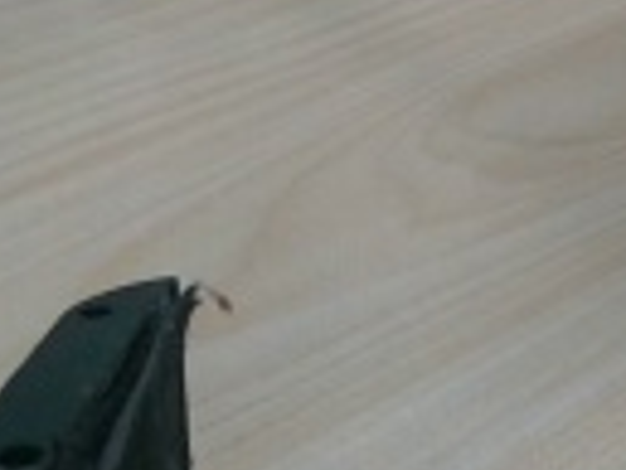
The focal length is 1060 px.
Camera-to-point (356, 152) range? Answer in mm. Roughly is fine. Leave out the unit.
228
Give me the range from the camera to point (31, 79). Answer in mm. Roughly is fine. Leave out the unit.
241
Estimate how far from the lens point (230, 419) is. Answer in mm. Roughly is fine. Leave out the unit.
176
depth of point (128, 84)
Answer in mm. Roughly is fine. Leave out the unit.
242
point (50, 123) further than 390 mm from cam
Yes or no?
no
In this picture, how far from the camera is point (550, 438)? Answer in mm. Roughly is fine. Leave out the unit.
176
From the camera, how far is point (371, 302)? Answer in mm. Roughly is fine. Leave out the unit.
197
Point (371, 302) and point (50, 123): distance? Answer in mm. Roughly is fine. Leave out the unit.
83
